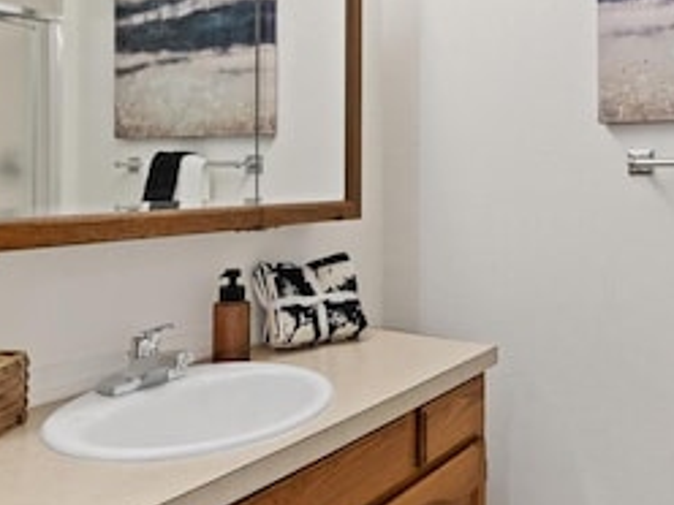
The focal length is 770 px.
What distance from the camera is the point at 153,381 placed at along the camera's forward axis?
1473 mm

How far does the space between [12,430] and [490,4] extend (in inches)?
55.1

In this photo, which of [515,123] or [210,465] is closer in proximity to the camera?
[210,465]

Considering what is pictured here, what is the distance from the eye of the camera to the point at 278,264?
1810mm

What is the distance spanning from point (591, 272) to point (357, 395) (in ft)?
2.39

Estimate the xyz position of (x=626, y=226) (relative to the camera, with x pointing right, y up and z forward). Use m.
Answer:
(0.69, 0.06, 1.74)

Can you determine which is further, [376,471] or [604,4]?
[604,4]

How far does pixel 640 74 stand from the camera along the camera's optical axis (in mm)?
1645

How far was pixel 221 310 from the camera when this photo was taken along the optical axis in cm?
167

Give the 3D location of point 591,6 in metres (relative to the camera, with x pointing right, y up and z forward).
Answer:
(0.61, 0.59, 1.73)

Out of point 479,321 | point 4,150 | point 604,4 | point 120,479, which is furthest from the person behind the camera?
point 479,321

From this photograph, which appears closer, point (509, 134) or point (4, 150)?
point (4, 150)

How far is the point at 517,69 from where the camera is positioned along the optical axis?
1.87 meters

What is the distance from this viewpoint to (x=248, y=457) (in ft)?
3.75

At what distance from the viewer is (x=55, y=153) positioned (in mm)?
1364

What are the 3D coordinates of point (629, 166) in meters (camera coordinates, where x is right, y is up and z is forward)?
(0.69, 0.20, 1.71)

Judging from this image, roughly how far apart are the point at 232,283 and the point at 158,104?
413 millimetres

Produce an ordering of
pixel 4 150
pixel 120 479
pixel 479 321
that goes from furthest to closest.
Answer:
pixel 479 321
pixel 4 150
pixel 120 479

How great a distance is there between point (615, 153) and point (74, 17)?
3.87 ft

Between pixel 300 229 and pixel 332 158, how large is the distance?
0.19 meters

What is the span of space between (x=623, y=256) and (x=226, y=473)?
109 cm

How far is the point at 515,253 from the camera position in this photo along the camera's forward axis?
6.36 feet

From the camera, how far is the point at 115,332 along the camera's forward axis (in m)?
1.55
